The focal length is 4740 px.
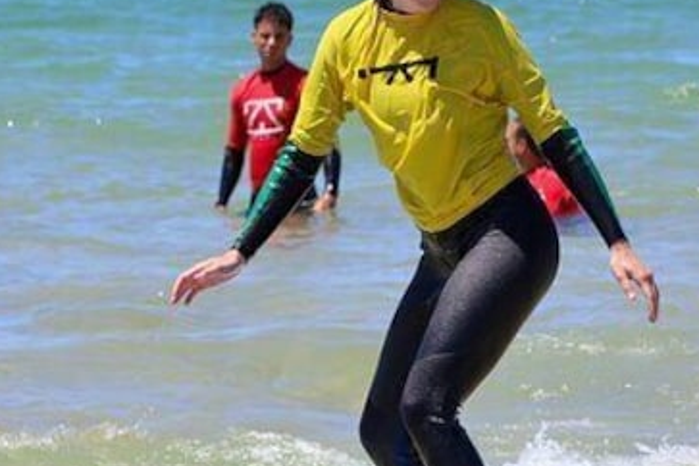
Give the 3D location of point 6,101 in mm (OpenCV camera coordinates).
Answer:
(-2566, -987, 35535)

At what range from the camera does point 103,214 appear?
83.8ft

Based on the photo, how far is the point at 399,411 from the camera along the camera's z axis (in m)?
10.5

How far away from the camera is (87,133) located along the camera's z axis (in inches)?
1255

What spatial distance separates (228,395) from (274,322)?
2269mm

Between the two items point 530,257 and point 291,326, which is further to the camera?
point 291,326

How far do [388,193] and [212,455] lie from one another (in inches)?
451

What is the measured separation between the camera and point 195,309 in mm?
19984

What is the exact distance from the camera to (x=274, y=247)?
2255 cm

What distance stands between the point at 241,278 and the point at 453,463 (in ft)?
35.5

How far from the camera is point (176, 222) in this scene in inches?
988

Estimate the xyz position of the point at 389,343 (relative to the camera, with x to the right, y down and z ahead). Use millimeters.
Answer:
(91, 250, 10692)

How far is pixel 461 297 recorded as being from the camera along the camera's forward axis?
10092 millimetres

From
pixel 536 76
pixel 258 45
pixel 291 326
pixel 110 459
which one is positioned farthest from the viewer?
pixel 258 45

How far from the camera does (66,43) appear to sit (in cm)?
4358

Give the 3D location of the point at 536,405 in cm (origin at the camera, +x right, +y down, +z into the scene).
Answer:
(67, 61, 1691)

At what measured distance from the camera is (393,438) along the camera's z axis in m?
10.7

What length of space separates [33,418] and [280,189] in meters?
5.73

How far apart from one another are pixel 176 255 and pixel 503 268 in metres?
12.8

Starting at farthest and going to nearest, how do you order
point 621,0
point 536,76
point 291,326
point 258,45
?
1. point 621,0
2. point 258,45
3. point 291,326
4. point 536,76

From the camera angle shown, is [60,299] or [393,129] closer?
[393,129]

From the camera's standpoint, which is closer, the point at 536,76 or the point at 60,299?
the point at 536,76

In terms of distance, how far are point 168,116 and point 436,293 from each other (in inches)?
899
